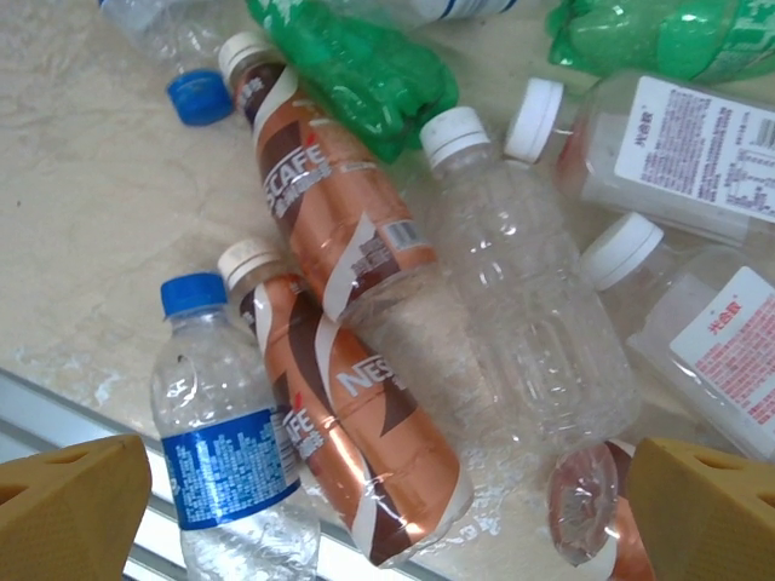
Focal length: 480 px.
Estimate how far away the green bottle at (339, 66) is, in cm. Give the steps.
True span ≈ 4.7 cm
Endpoints: (312, 96), (377, 26)
Apparent span = √((377 − 312)² + (96 − 26)²) = 96 px
Distance from the camera = focal length × true span ÷ apparent span = 480 × 4.7 ÷ 96 = 23.5 cm
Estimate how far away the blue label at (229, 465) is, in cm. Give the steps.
True span ≈ 4.0 cm
Endpoints: (218, 424), (244, 516)
Apparent span = √((244 − 218)² + (516 − 424)²) = 96 px
Distance from the camera = focal length × true span ÷ apparent span = 480 × 4.0 ÷ 96 = 20.0 cm
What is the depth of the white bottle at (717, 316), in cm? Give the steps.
True span ≈ 6.2 cm
Endpoints: (660, 374), (760, 274)
Apparent span = √((760 − 660)² + (374 − 274)²) = 141 px
Distance from the camera = focal length × true span ÷ apparent span = 480 × 6.2 ÷ 141 = 21.1 cm
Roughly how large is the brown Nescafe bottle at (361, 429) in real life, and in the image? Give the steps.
True span ≈ 16.1 cm
Endpoints: (242, 243), (433, 541)
Apparent span = √((433 − 242)² + (541 − 243)²) = 354 px
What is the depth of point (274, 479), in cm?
21.3
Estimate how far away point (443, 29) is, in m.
0.279
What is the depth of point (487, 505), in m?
0.251
